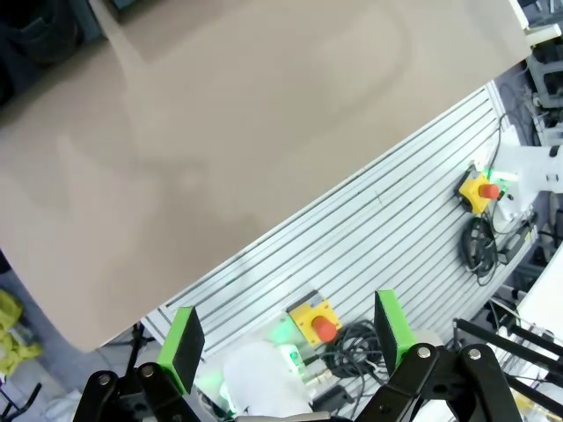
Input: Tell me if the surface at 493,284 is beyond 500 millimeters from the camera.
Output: Yep.
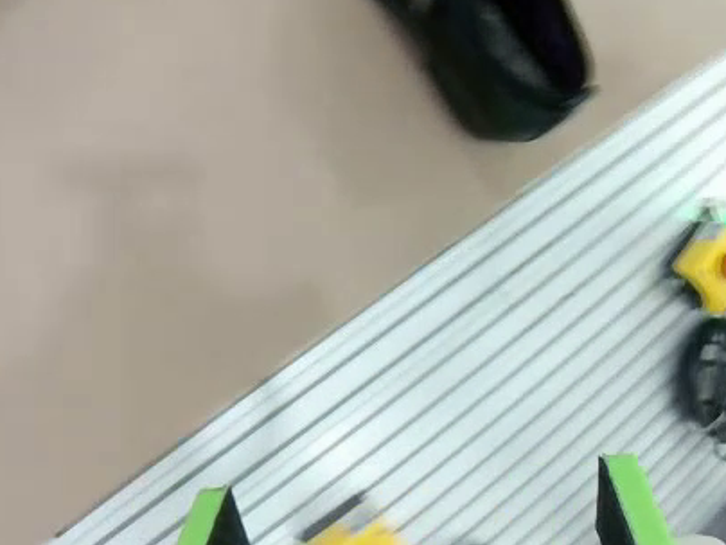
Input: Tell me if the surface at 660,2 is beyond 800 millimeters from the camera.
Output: Nope.
